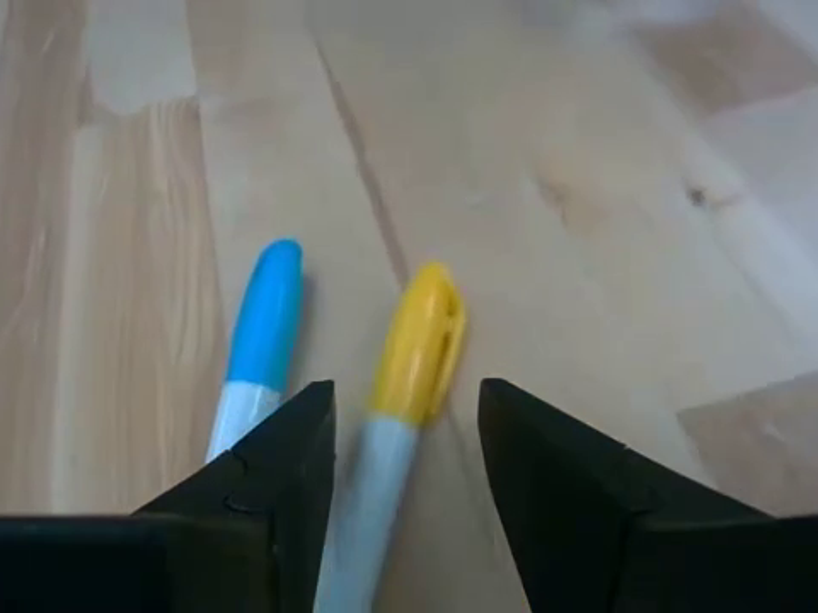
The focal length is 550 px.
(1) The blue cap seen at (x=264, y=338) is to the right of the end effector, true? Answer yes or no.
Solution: no
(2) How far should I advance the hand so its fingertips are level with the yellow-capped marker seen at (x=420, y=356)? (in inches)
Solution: Approximately 0.2 in.
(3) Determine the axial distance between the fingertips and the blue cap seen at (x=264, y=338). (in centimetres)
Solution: 1.4 cm ahead.
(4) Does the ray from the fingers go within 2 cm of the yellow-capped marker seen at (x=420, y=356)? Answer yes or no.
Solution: yes
